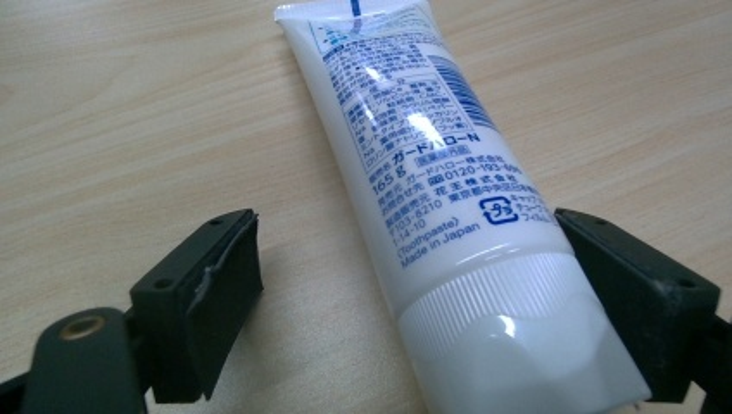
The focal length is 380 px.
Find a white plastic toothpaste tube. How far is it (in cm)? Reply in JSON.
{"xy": [515, 345], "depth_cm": 6.1}
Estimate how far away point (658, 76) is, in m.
0.14
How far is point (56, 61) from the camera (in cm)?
14.5
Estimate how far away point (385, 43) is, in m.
0.11
